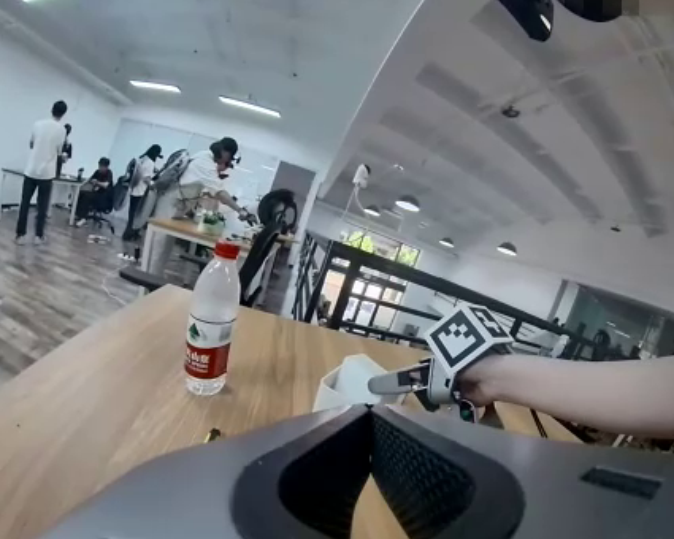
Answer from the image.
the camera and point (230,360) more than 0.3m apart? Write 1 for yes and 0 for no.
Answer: 1
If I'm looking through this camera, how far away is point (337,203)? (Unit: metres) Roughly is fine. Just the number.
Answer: 6.0
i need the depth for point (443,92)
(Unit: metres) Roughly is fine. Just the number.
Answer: 2.8
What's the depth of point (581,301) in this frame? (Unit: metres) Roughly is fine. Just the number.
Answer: 3.6
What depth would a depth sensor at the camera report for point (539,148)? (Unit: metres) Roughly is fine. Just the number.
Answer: 2.7
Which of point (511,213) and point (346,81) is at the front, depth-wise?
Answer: point (346,81)
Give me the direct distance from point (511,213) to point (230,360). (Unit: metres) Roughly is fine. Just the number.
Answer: 6.2
